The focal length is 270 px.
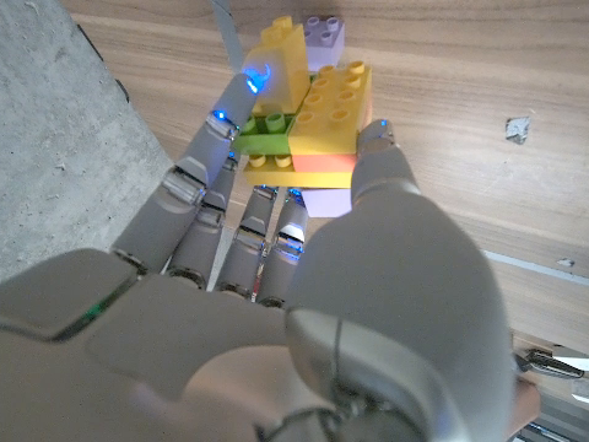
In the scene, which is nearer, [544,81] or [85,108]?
[544,81]

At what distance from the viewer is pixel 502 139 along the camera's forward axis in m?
0.255

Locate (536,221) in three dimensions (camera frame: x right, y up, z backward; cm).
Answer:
(27.3, -0.1, -32.3)

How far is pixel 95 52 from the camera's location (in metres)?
0.355

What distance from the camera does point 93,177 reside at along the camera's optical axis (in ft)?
1.312

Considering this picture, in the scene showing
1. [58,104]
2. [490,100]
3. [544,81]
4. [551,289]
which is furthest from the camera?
[551,289]

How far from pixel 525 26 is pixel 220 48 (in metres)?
0.248

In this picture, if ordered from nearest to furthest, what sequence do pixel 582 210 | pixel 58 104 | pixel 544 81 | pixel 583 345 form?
pixel 544 81
pixel 582 210
pixel 58 104
pixel 583 345

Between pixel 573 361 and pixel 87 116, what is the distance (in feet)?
3.618

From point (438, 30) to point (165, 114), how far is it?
1.208 ft

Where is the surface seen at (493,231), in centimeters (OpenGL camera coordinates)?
(25.5, -1.3, -36.3)

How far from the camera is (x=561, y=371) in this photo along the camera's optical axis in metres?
0.744

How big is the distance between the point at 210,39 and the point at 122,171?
0.282 metres

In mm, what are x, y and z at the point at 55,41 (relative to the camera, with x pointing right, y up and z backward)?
(-283, 196, -312)

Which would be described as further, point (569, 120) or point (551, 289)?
point (551, 289)

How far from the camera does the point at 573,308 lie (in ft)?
1.459

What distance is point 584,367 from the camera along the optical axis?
69.1 centimetres

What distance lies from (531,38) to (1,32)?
1.533ft

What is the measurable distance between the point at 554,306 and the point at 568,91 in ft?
1.308

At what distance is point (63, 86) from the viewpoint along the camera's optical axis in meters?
0.332

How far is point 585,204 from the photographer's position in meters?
0.281

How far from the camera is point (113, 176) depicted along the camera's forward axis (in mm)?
431

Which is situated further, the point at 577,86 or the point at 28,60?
the point at 28,60
